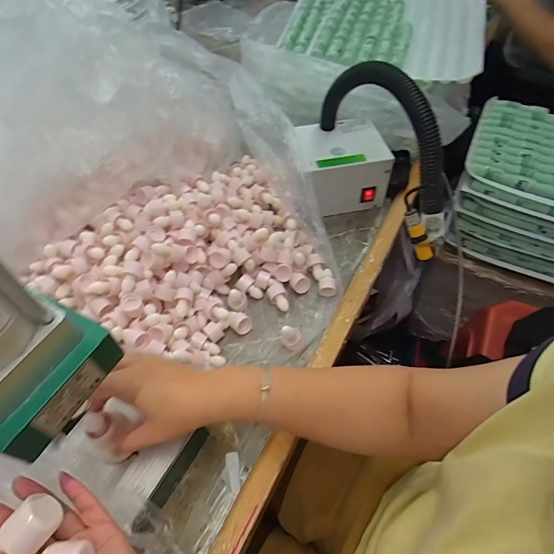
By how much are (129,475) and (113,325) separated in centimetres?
17.1

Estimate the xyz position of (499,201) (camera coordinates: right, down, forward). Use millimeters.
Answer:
(425, -143, 746)

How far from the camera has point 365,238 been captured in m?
0.658

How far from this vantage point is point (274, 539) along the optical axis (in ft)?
1.689

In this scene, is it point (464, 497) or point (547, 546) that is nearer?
point (547, 546)

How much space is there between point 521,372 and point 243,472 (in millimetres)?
309

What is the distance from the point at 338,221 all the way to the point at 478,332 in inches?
15.09

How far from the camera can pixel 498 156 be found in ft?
2.506

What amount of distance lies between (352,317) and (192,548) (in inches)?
12.74

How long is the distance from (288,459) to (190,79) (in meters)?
0.565

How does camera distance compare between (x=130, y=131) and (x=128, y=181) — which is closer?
(x=130, y=131)

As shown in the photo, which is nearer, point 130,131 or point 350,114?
point 130,131

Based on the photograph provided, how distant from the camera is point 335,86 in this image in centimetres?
57.4

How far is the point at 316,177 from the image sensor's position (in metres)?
0.613

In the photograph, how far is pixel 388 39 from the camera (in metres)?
0.719

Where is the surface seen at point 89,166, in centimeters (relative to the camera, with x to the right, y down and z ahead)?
(-24.6, -14.6, 51.2)

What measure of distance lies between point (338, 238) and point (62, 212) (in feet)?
1.396

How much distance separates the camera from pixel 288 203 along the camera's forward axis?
1.911 ft

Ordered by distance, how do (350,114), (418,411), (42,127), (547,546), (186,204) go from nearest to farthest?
(547,546) < (418,411) < (42,127) < (186,204) < (350,114)

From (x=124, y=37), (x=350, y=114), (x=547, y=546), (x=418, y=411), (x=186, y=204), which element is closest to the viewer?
(x=547, y=546)

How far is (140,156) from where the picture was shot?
0.552 metres

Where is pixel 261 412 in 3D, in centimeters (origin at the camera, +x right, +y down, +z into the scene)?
(-1.4, 12.7, 36.5)

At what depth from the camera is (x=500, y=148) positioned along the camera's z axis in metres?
0.779
